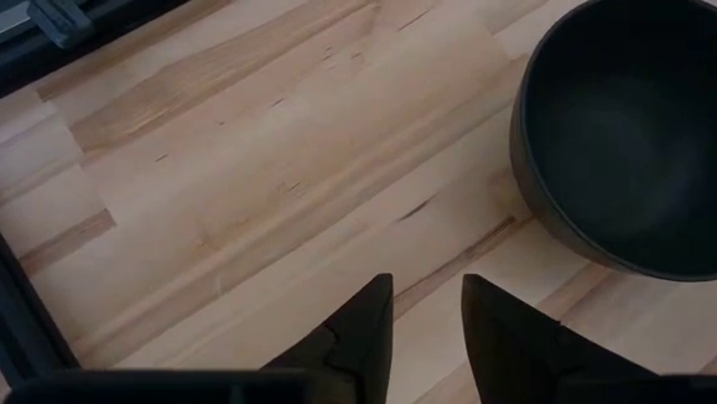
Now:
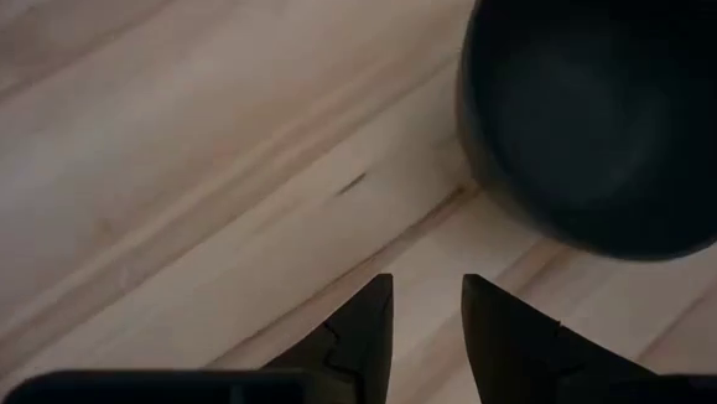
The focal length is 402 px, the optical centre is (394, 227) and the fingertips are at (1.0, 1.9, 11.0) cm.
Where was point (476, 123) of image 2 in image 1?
[528, 158]
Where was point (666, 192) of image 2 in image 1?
[708, 221]
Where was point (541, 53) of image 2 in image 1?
[587, 98]
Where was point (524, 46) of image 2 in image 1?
[572, 92]
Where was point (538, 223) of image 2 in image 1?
[584, 248]
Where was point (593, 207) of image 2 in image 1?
[639, 235]
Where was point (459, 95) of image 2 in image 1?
[513, 133]
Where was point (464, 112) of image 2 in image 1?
[518, 148]
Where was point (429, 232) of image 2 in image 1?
[482, 255]
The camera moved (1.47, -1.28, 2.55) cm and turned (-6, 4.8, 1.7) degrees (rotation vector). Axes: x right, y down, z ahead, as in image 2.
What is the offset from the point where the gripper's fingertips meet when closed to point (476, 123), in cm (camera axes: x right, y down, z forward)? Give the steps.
Match in image 1: (528, 158)
Lens distortion: small, but there's too little parallax to triangulate reliably
Depth by eye ≈ 15.8 cm
Right of the camera = (x - centre x) * depth / focal length = (476 - 394) * 15.8 / 402 = 3.2 cm
Down from the camera = (y - centre y) * depth / focal length = (123 - 227) * 15.8 / 402 = -4.1 cm
Offset = (right, down, depth) - fingertips = (3.2, -4.1, 15.8) - (1.0, 1.9, 11.0) = (2.2, -6.0, 4.8) cm
Would the fingertips close on that exact spot? no
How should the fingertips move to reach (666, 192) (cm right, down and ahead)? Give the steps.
Match in image 1: (708, 221)
Lens distortion: small
Without the rotation = (708, 221) rotated by (6, -4.8, -1.7) degrees = (658, 172)
Shift in y = 172 - 192 = -20 px
Pixels from centre = 172 - 227 = -55 px
Depth = (focal length * move down - pixels from centre * move ahead) / shift = (402 * (-1.28) - (-55) * 2.55) / (-20) = (-514.56 - (-140.25)) / (-20) = -374.31 / (-20) = 18.7 cm
Right of the camera ≈ 12.8 cm
Down from the camera ≈ -1.6 cm
Offset = (right, down, depth) - fingertips = (12.8, -1.6, 18.7) - (1.0, 1.9, 11.0) = (11.8, -3.5, 7.7) cm
Would the fingertips close on that exact spot? no
